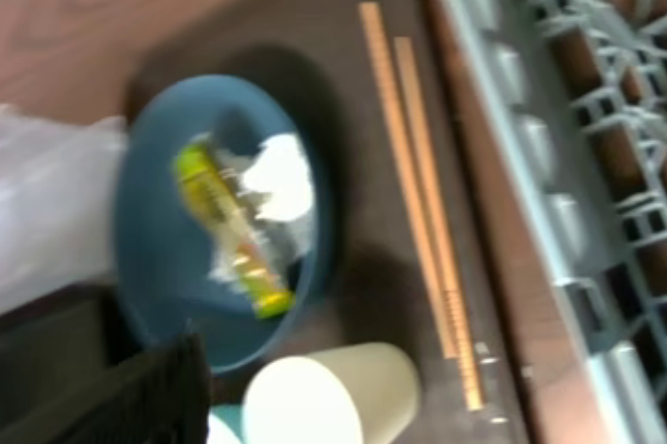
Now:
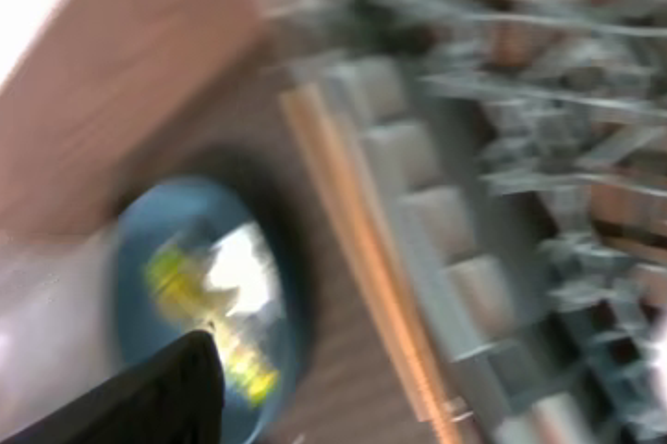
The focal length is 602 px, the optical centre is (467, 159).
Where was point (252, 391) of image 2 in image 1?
[267, 299]
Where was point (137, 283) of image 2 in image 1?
[154, 174]
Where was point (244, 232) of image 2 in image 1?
[285, 141]
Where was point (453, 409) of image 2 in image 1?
[483, 351]
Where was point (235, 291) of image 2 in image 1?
[268, 196]
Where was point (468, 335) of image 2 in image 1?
[564, 264]
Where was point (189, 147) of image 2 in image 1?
[230, 46]
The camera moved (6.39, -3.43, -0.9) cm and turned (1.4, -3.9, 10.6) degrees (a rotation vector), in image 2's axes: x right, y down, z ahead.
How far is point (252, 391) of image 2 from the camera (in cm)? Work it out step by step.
In image 1: (267, 299)
Lens distortion: small
With the camera's turn undone = (267, 299) rotated by (-1.4, 3.9, -10.6) degrees = (340, 342)
Shift in x = 340 - 252 = 88 px
Pixels from centre = 340 - 467 = -127 px
Depth = (focal length * move right - pixels from centre * move ahead) / shift = (602 * 6.39 - (-127) * (-0.9)) / 88 = (3846.78 - 114.3) / 88 = 3732.48 / 88 = 42.4 cm
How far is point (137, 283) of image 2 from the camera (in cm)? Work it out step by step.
In image 1: (154, 174)
Lens distortion: small
With the camera's turn undone = (154, 174) rotated by (-1.4, 3.9, -10.6) degrees = (213, 240)
Shift in x = 213 - 137 = 76 px
Pixels from centre = 213 - 467 = -254 px
Depth = (focal length * move right - pixels from centre * move ahead) / shift = (602 * 6.39 - (-254) * (-0.9)) / 76 = (3846.78 - 228.6) / 76 = 3618.18 / 76 = 47.6 cm
